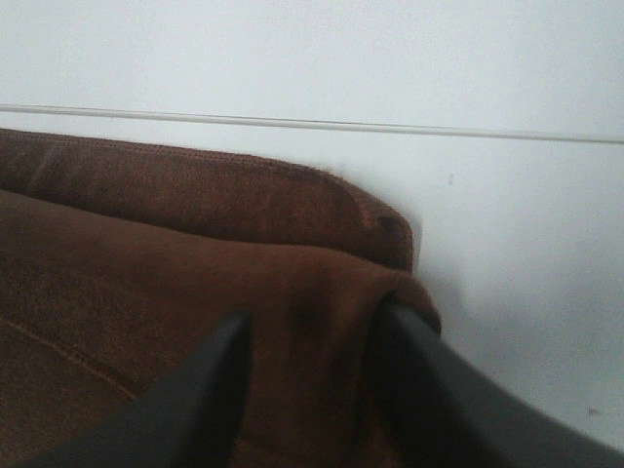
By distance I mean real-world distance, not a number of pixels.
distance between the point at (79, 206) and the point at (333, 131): 4.4 inches
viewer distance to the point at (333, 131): 7.7 inches
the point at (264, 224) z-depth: 7.2 inches
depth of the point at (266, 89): 8.2 inches
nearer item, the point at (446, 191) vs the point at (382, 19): the point at (446, 191)
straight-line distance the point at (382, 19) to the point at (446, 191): 3.2 inches
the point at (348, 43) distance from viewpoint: 8.1 inches
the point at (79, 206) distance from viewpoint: 8.3 inches
